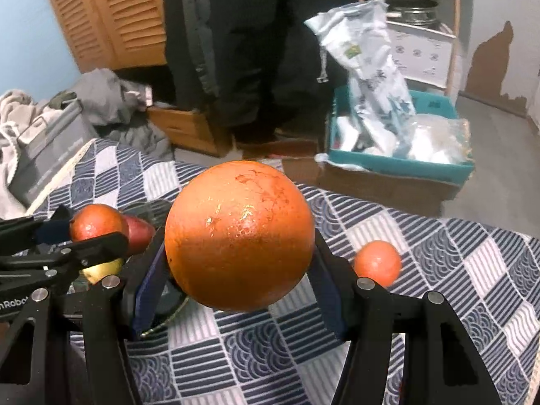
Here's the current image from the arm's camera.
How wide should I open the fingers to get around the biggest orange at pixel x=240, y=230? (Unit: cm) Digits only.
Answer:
5.7
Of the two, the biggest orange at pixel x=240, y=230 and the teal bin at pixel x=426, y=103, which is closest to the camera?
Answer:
biggest orange
